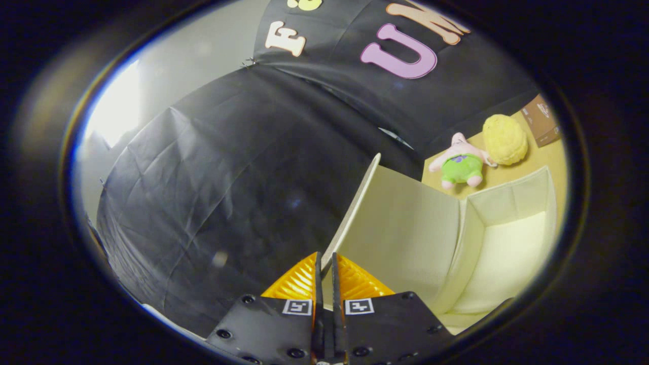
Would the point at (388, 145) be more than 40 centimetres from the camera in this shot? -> yes
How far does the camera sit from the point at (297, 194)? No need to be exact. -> 22 inches
